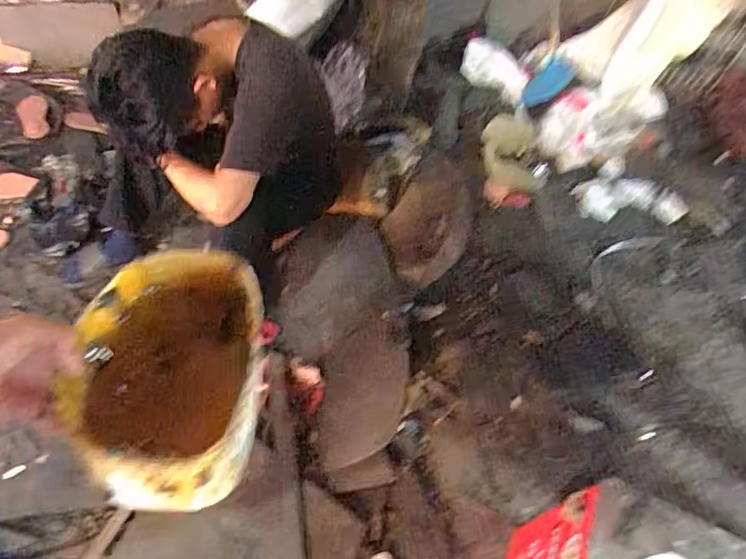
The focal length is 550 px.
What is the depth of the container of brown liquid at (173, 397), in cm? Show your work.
Opposite edges: (168, 249), (167, 513)
Real size ≈ 21.7 cm
Apparent size = √((168 − 167)² + (513 − 249)²) = 264 px
Depth = focal length × real size ÷ apparent size = 550 × 21.7 ÷ 264 = 45.2 cm
